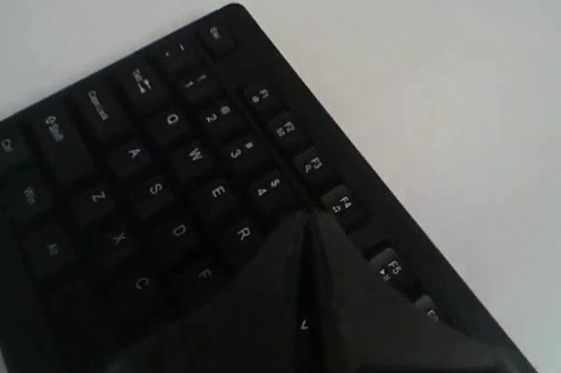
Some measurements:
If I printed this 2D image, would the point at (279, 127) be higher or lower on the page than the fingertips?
higher
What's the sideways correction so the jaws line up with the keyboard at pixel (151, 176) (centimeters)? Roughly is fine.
left by 6 cm
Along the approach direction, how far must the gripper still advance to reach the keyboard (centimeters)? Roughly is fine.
6 cm
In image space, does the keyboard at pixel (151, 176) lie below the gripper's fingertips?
no
